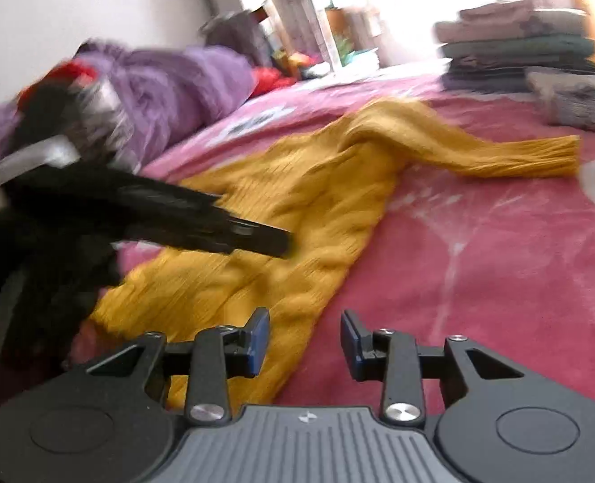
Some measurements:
Euclidean distance the spot at pixel (x=373, y=396) to the sleeve at (x=510, y=154) - 0.24 meters
Euclidean distance the spot at pixel (x=544, y=269) to the spot at pixel (x=427, y=118) - 0.19 meters
Euclidean distance the spot at pixel (x=331, y=253) to the spot at pixel (x=530, y=99) - 0.41 meters
Euclidean distance the spot at pixel (x=201, y=241) to the spot at pixel (x=268, y=127) - 0.47 meters
the sleeve at (x=510, y=154) range from camera - 0.25 meters
